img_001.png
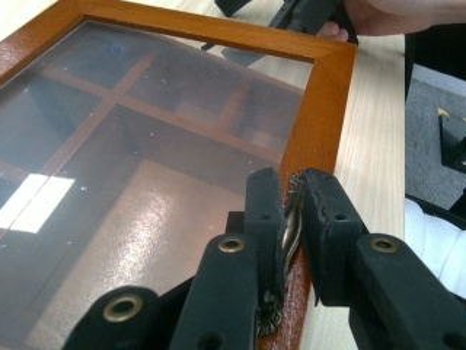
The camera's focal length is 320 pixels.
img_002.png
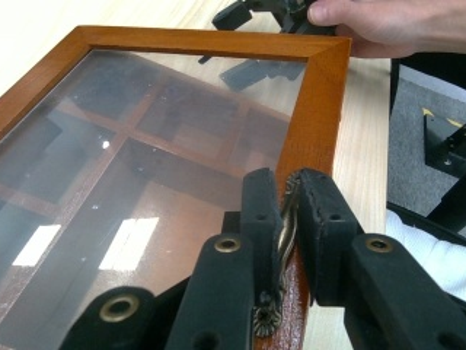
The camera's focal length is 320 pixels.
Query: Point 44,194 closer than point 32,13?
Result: Yep.
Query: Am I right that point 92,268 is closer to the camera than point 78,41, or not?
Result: Yep.
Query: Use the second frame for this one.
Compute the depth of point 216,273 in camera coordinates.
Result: 6.3 cm.
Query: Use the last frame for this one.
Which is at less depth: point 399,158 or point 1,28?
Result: Point 1,28.
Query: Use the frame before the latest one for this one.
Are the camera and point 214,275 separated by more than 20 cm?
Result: Nope.
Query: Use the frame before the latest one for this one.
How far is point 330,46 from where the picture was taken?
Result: 20.0 cm.
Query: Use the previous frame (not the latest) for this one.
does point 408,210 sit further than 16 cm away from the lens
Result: Yep.
